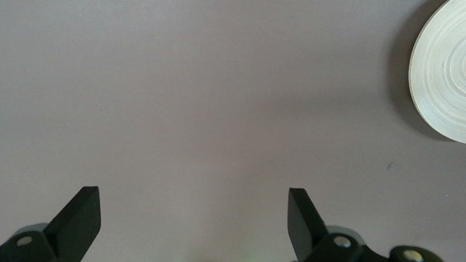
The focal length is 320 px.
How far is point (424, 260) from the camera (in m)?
0.09
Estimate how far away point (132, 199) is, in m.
0.69
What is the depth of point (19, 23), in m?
0.62
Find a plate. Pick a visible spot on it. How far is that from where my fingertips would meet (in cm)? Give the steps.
Where the fingertips would meet: at (194, 207), depth ≈ 16.4 cm
Plate: at (441, 74), depth ≈ 59.0 cm
Forward = object depth - fingertip depth = 59.0 - 16.4 = 42.6 cm
Right of the fingertips ≈ 43.3 cm
Down from the fingertips ≈ -8.4 cm
Total distance = √(forward² + right² + down²) = √(42.6² + 43.3² + (-8.4)²) = 61.3 cm
